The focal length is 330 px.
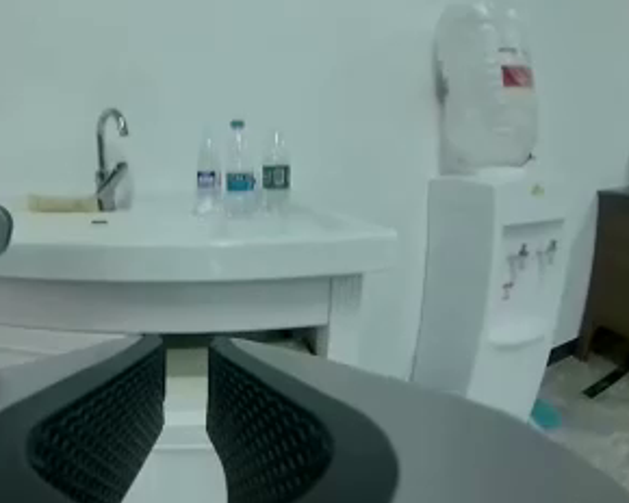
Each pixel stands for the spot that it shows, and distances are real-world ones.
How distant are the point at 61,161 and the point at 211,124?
0.432 meters

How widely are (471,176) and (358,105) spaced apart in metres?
0.357

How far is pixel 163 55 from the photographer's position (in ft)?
2.267

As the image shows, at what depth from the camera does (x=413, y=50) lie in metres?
0.903

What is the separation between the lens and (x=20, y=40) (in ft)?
1.760

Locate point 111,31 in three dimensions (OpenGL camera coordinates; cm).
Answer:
(-50.7, 58.6, -62.6)

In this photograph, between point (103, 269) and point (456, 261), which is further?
point (456, 261)

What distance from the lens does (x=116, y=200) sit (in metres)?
0.733

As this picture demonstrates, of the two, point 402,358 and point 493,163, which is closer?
point 493,163

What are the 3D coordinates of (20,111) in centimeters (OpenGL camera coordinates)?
(-78.3, 36.6, -59.4)

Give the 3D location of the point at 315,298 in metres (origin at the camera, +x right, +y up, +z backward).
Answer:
(0.002, -0.066, -0.486)

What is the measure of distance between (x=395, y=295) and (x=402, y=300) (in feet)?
0.097

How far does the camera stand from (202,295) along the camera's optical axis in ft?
1.415

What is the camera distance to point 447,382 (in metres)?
0.954

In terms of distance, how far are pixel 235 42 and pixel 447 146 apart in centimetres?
68.0

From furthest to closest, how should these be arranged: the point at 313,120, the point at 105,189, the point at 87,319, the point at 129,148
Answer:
the point at 313,120 → the point at 129,148 → the point at 105,189 → the point at 87,319

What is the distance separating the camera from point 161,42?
2.231 ft

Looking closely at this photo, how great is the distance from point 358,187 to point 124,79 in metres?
0.714

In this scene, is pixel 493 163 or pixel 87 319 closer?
pixel 87 319

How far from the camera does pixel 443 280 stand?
980 mm

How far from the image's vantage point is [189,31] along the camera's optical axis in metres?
0.697

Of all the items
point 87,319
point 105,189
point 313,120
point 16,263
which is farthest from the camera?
point 313,120

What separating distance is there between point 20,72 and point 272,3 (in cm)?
75.8
